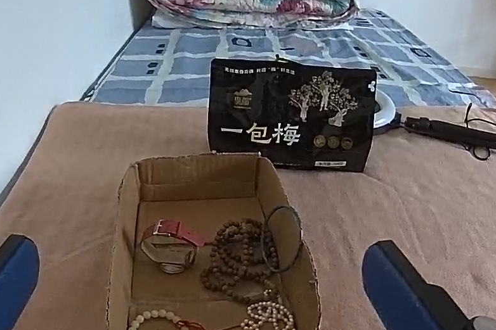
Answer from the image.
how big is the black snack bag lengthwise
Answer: ~0.235 m
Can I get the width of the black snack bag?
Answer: ~0.147 m
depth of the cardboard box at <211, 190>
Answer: ~0.492 m
